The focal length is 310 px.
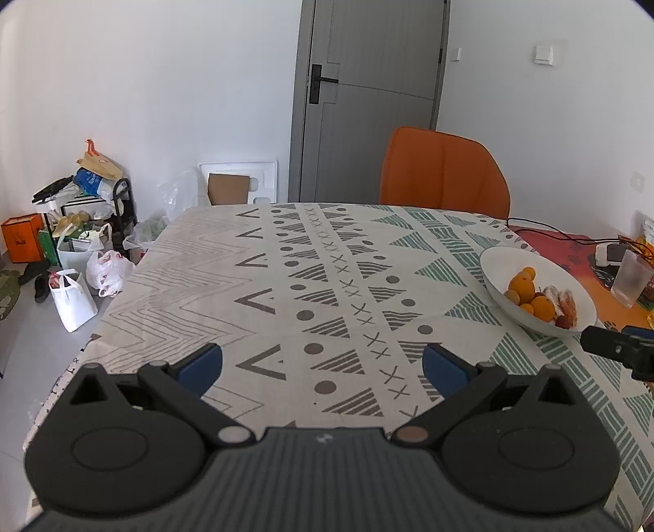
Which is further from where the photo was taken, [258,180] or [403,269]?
[258,180]

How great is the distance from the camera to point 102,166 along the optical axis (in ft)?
4.317

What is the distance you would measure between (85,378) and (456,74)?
1.923m

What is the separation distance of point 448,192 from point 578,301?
627mm

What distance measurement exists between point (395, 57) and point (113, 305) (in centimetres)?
182.2

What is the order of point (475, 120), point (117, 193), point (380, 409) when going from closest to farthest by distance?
point (380, 409), point (475, 120), point (117, 193)

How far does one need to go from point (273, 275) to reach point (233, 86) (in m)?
1.496

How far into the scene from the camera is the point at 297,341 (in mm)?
291

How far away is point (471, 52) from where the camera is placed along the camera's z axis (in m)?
1.166

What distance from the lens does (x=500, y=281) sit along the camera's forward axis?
1.290ft

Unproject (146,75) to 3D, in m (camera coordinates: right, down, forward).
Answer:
(-1.002, -1.110, 1.211)

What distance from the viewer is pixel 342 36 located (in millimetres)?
1299

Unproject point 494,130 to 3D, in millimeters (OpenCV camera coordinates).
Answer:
(803, -679, 1161)

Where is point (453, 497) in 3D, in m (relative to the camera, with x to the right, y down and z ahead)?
(0.023, 0.041, 0.040)

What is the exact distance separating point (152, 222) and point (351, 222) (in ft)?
4.843

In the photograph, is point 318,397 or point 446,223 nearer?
point 318,397

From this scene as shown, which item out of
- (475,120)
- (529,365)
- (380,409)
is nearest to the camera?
(380,409)

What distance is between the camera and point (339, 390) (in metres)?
0.246

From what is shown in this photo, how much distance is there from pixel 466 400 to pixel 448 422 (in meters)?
0.012

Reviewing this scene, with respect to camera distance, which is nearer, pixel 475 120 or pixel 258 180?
pixel 475 120

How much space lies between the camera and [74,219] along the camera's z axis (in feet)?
4.507

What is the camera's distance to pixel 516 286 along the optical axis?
352 mm

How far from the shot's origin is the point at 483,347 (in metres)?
0.296
